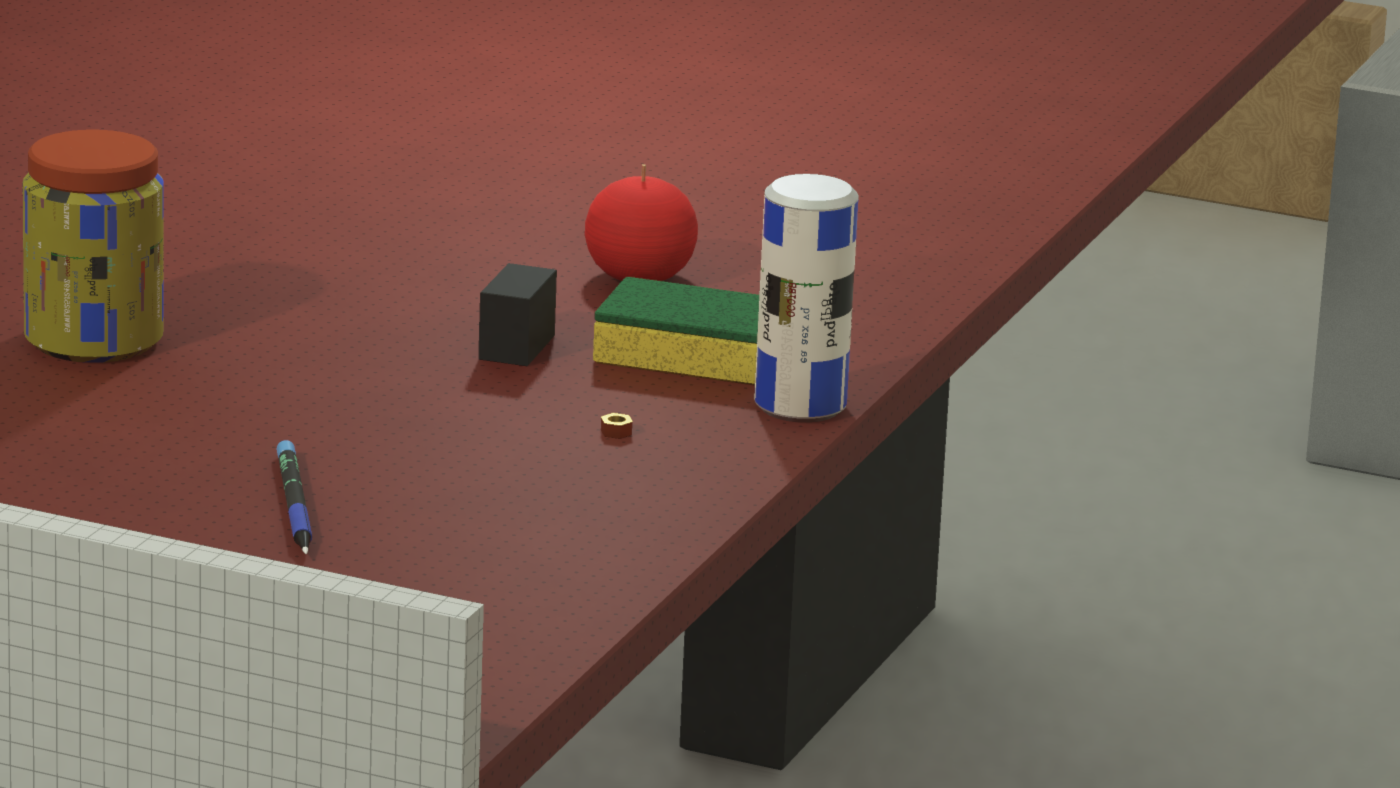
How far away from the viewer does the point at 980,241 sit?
3.136 m

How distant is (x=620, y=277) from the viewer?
9.915 feet

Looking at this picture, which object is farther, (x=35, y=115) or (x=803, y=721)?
(x=803, y=721)

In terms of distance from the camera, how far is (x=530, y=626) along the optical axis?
2.562 metres

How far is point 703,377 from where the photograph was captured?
289.5cm

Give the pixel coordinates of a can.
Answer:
(806, 297)

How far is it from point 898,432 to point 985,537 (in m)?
0.414

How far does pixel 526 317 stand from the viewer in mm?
2891

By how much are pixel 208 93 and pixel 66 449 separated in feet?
2.081

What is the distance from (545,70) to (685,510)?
77.2cm

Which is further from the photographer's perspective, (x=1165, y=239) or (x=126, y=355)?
(x=1165, y=239)

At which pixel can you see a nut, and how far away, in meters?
(616, 425), 2.801 meters

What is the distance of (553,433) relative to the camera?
280.8 centimetres

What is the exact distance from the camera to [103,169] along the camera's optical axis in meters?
2.836

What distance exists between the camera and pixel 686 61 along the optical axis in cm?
345.5

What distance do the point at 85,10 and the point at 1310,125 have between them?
2703 millimetres

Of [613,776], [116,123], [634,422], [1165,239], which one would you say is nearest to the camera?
[634,422]

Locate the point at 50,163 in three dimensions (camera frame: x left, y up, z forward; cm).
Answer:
(37.0, 13.1, 284.1)

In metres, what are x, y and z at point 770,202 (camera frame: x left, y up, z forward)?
(-0.040, 0.108, 2.800)
